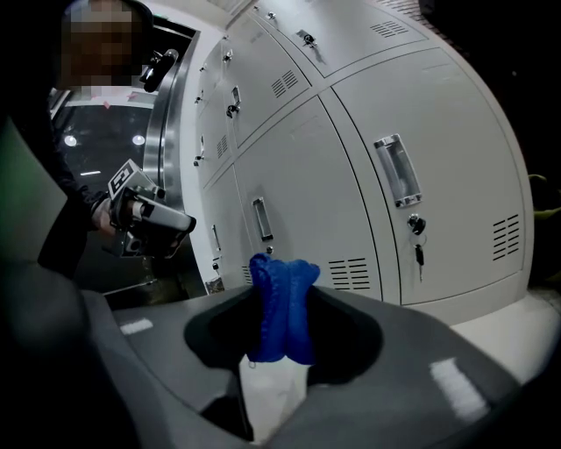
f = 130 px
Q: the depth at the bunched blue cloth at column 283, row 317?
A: approximately 8.0 centimetres
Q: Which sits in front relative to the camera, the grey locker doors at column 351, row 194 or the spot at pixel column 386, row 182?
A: the spot at pixel column 386, row 182
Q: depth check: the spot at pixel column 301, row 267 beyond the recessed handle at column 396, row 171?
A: no
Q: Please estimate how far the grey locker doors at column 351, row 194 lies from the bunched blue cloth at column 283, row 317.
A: approximately 19.2 centimetres
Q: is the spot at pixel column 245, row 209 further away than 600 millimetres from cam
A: no
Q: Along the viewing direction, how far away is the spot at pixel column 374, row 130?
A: approximately 15.3 centimetres
